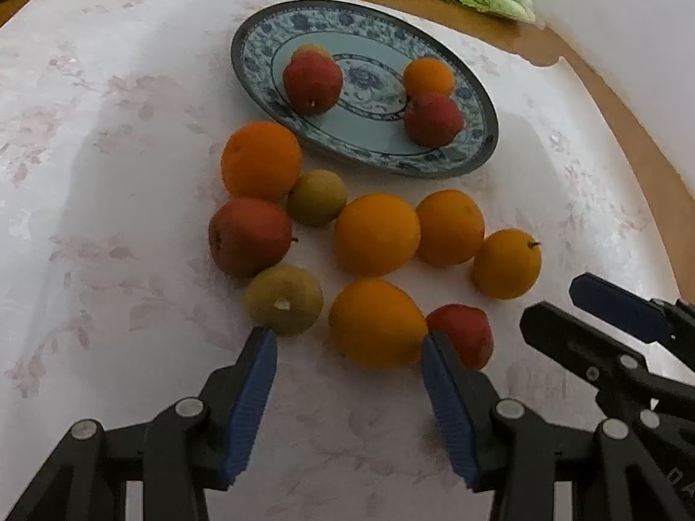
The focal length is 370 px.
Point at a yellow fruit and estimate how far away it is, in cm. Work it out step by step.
Pixel: (377, 326)
Opposite edges: (364, 365), (390, 284)
Apparent size = √((390 − 364)² + (365 − 284)²) = 85 px
Real size ≈ 3.0 cm
Depth = focal length × real size ÷ apparent size = 370 × 3.0 ÷ 85 = 13.1 cm
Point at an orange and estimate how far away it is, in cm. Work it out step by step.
Pixel: (263, 152)
Opposite edges: (222, 154), (301, 166)
Apparent size = √((301 − 222)² + (166 − 154)²) = 80 px
Real size ≈ 3.3 cm
Depth = focal length × real size ÷ apparent size = 370 × 3.3 ÷ 80 = 15.3 cm
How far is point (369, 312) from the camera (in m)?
0.125
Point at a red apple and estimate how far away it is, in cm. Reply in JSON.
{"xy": [463, 324], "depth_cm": 13.3}
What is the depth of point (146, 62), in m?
0.182
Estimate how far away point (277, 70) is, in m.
0.201
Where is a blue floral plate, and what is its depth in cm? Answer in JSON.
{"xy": [369, 44], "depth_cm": 24.7}
